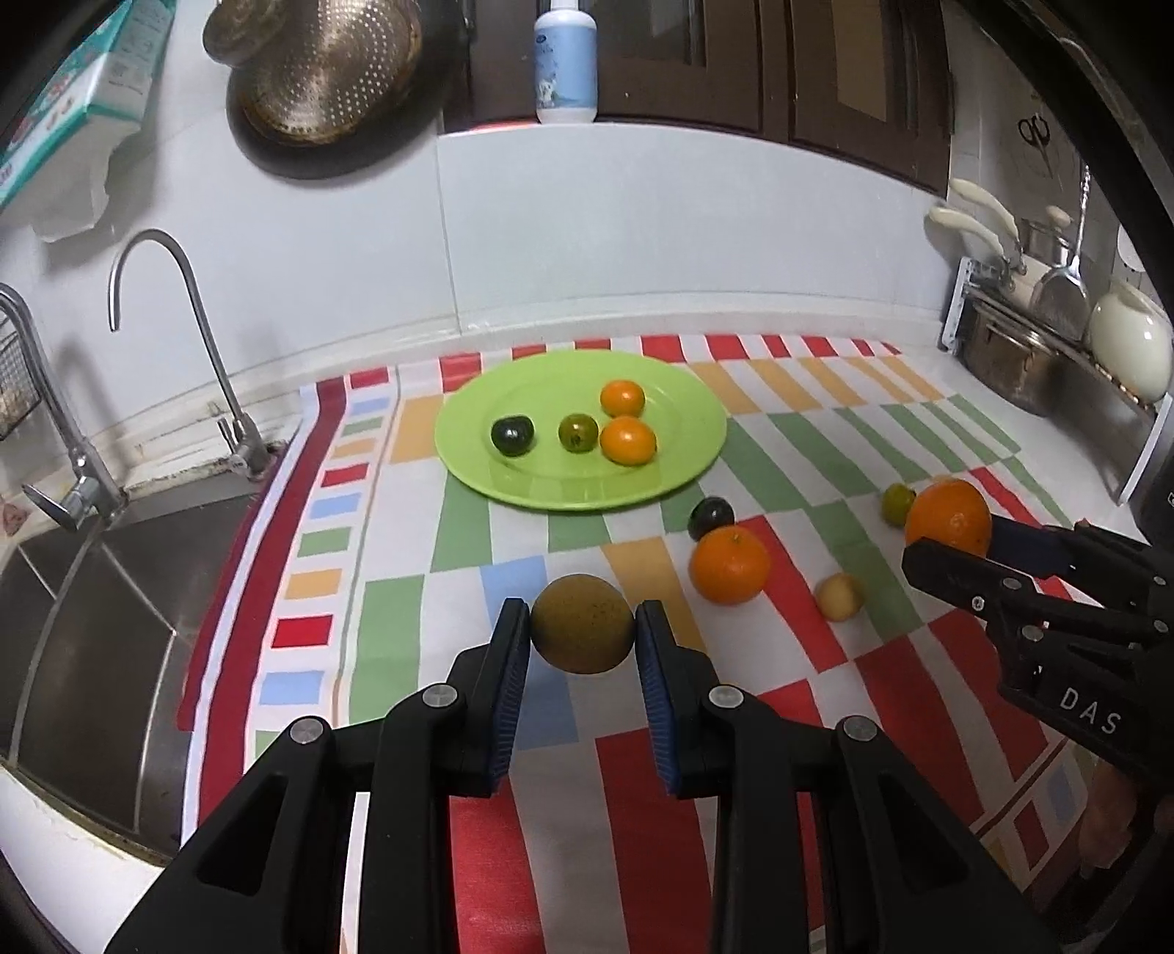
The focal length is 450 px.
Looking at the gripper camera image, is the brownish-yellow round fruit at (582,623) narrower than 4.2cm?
yes
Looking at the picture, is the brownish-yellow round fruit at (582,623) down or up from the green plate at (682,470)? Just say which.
down
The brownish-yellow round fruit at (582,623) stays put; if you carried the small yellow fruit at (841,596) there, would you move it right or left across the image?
left
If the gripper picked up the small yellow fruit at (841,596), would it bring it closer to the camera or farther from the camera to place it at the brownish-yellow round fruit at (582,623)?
closer
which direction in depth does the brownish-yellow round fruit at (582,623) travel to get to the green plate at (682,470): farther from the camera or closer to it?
farther
